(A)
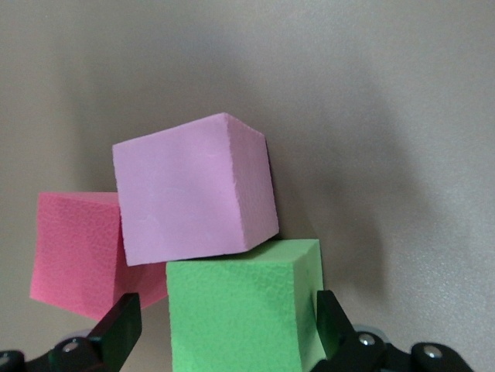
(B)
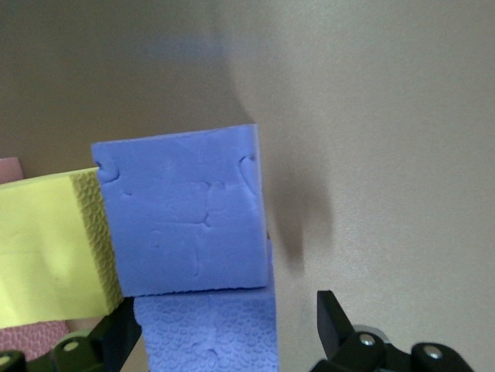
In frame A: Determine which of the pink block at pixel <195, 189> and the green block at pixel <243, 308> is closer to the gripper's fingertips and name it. The green block.
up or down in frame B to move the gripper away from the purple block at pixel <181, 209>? Down.
